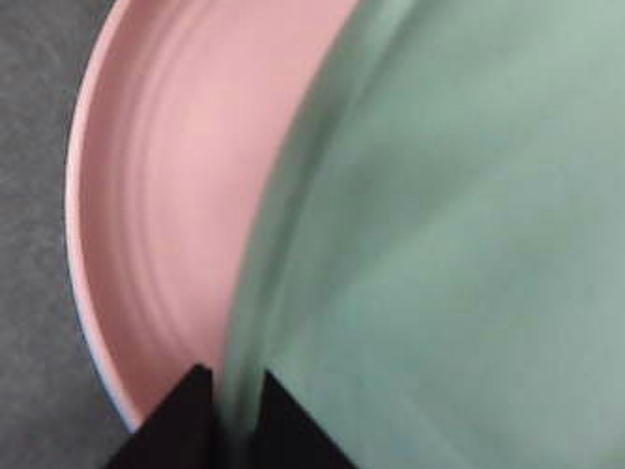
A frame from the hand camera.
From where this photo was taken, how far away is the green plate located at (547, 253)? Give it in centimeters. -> about 16.4 cm
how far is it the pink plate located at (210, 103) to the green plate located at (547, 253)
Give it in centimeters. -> about 10.3 cm
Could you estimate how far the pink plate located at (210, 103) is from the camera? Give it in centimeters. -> about 22.7 cm
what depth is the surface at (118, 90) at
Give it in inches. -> about 8.2 in
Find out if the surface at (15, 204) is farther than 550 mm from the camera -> no
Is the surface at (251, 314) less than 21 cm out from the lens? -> yes
